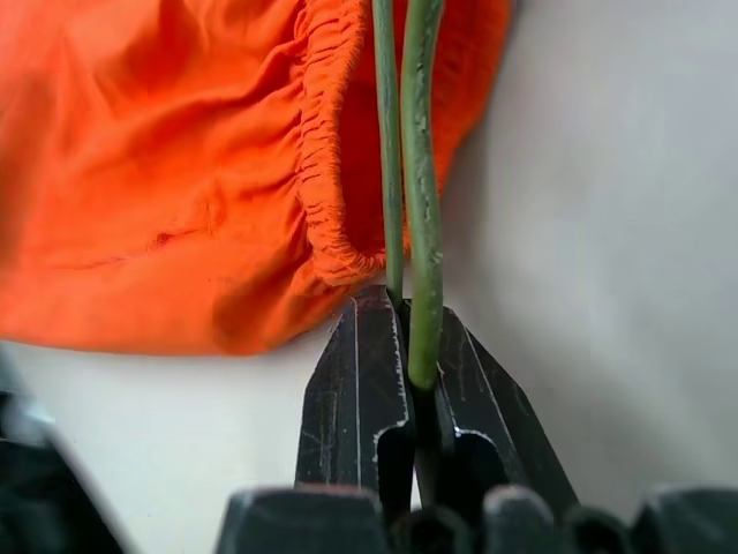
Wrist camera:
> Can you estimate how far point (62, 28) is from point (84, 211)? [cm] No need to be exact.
approximately 7 cm
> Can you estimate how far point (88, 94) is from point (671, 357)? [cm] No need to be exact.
approximately 20 cm
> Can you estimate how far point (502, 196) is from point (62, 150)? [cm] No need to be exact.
approximately 18 cm
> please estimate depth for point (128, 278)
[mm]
approximately 154 mm
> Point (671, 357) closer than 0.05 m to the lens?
no
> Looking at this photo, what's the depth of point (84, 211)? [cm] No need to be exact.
approximately 18 cm
